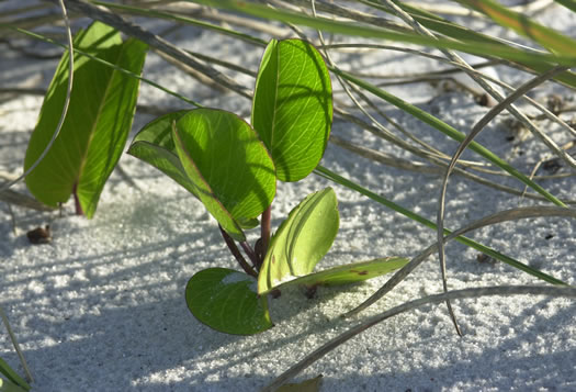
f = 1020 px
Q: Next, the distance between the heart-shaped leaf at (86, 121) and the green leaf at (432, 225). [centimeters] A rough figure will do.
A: 15
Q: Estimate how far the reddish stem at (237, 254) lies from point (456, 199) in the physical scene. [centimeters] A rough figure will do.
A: 12
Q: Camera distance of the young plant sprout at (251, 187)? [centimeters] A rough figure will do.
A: 34
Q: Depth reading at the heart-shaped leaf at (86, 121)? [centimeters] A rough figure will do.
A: 41
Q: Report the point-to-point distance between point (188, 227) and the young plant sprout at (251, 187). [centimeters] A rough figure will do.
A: 9
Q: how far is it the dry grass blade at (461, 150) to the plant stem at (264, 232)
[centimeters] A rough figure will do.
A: 8
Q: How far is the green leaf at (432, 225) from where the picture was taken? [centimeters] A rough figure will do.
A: 34
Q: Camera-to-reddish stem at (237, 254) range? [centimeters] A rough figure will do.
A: 36
